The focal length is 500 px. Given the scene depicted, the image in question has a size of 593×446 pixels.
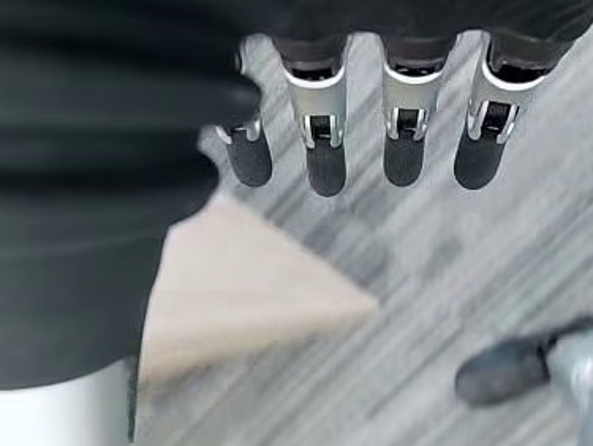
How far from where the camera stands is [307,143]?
17.9 centimetres

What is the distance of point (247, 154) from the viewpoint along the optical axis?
17.0 centimetres

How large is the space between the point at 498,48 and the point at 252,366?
0.608m

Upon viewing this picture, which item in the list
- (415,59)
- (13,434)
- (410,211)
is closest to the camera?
(13,434)

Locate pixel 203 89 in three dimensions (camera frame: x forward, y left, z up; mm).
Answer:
(63, 11, 16)

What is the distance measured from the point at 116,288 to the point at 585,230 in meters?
0.629

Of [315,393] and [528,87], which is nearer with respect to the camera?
[528,87]

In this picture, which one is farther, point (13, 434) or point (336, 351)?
point (336, 351)

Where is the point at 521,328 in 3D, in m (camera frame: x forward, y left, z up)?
(0.588, -0.270, -0.127)

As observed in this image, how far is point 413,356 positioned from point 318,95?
0.524m

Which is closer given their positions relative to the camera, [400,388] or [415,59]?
[415,59]

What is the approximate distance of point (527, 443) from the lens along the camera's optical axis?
57.3 centimetres

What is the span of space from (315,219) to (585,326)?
0.350 m

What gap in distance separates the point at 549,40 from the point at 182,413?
0.694 m

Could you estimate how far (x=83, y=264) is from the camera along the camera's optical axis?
5.9 cm

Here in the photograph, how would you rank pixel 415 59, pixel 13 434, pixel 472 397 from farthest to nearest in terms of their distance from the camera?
pixel 472 397 → pixel 415 59 → pixel 13 434

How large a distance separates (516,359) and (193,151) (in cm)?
57.9

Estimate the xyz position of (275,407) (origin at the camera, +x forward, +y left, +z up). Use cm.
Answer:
(65.7, 2.9, -25.1)

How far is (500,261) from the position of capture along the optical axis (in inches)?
23.67

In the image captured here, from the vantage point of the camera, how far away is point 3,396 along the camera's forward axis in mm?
62

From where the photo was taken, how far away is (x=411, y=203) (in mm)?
635

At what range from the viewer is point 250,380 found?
26.33 inches

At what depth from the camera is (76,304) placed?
0.060 m
